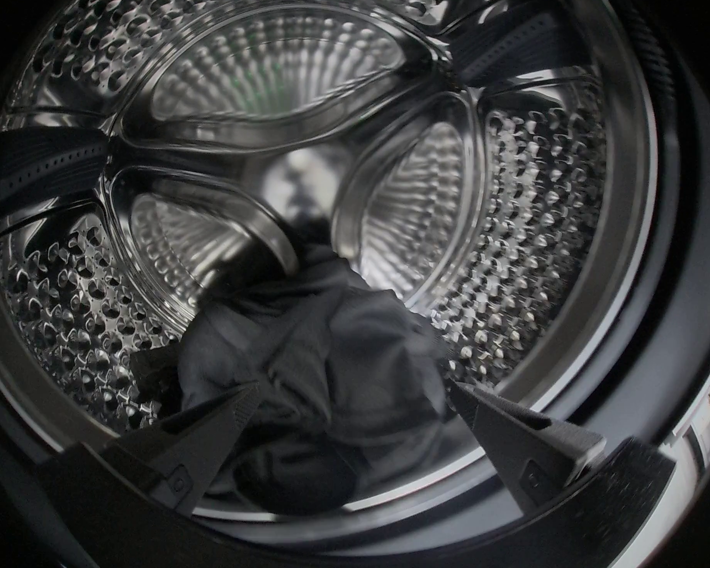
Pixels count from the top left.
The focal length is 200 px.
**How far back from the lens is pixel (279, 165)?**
0.165 meters.

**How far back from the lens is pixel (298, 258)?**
0.213 meters.

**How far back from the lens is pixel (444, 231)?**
0.298 meters.

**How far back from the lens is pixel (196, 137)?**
0.134 meters.

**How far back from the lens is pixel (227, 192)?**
0.169 meters.

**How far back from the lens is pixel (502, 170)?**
0.210 meters.

